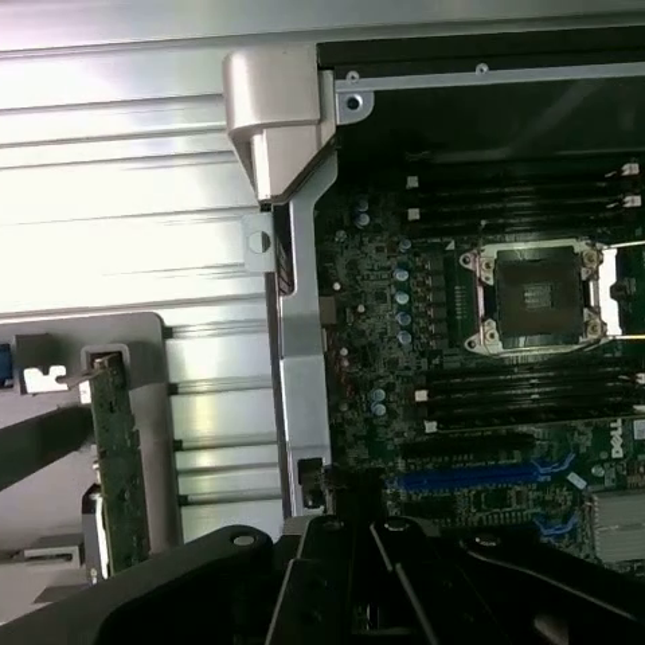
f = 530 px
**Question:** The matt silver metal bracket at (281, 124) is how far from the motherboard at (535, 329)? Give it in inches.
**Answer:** roughly 9.1 in

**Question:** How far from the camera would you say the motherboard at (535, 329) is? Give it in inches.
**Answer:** roughly 13.8 in

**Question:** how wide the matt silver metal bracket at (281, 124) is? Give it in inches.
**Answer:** roughly 1.6 in

